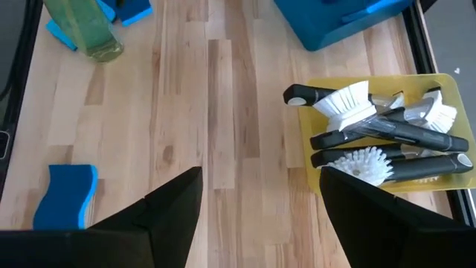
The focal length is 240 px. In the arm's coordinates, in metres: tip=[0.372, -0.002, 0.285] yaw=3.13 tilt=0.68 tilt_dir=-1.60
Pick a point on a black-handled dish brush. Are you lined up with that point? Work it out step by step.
Black-handled dish brush: pixel (366, 164)
Where the gripper would land if it went straight down: (246, 202)
Offset right in the picture ≈ 0.139 m
Offset up in the picture ≈ 0.040 m
Picture right, in the arm's axes = (cos(yaw), sin(yaw)) = (cos(3.13), sin(3.13)) = (-1.000, 0.012)
Picture up, in the arm's axes = (-sin(yaw), cos(yaw)) = (-0.012, -1.000)
Move = offset right × picture right + offset up × picture up = 0.139 × (-1.000, 0.012) + 0.040 × (-0.012, -1.000) = (-0.139, -0.038) m
New position = tip + move = (0.372, -0.002) + (-0.139, -0.038) = (0.233, -0.040) m
Distance to move = √((-0.139)² + (-0.038)²) = 0.144 m
Lined up (within 0.02 m)? 0.144 ≥ 0.02, so no
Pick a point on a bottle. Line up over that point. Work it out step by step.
Bottle: pixel (78, 16)
Where the gripper would land if it went straight down: (246, 202)
Offset right in the picture ≈ -0.251 m
Offset up in the picture ≈ 0.256 m
Picture right, in the arm's axes = (cos(yaw), sin(yaw)) = (cos(3.13), sin(3.13)) = (-1.000, 0.012)
Picture up, in the arm's axes = (-sin(yaw), cos(yaw)) = (-0.012, -1.000)
Move = offset right × picture right + offset up × picture up = -0.251 × (-1.000, 0.012) + 0.256 × (-0.012, -1.000) = (0.248, -0.259) m
New position = tip + move = (0.372, -0.002) + (0.248, -0.259) = (0.620, -0.261) m
Distance to move = √(0.248² + (-0.259)²) = 0.359 m
Lined up before the move (within 0.02 m)? 0.359 ≥ 0.02, so no
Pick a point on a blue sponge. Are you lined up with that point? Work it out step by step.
Blue sponge: pixel (60, 212)
Where the gripper would land if it went straight down: (246, 202)
Offset right in the picture ≈ -0.277 m
Offset up in the picture ≈ -0.019 m
Picture right, in the arm's axes = (cos(yaw), sin(yaw)) = (cos(3.13), sin(3.13)) = (-1.000, 0.012)
Picture up, in the arm's axes = (-sin(yaw), cos(yaw)) = (-0.012, -1.000)
Move = offset right × picture right + offset up × picture up = -0.277 × (-1.000, 0.012) + (-0.019) × (-0.012, -1.000) = (0.277, 0.016) m
New position = tip + move = (0.372, -0.002) + (0.277, 0.016) = (0.649, 0.014) m
Distance to move = √(0.277² + 0.016²) = 0.277 m
Lined up (within 0.02 m)? 0.277 ≥ 0.02, so no
